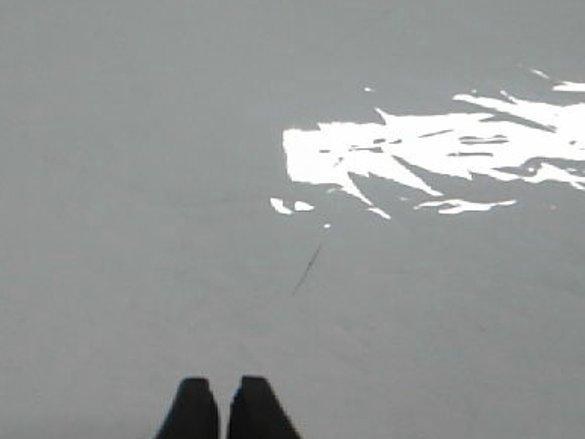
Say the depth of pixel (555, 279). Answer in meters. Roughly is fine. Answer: 0.22
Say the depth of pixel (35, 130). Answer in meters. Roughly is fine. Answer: 0.23
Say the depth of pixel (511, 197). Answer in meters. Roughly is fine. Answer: 0.23
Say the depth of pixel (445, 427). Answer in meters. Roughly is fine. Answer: 0.20
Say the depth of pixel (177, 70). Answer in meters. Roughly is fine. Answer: 0.24
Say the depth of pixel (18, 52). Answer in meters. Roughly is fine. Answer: 0.24
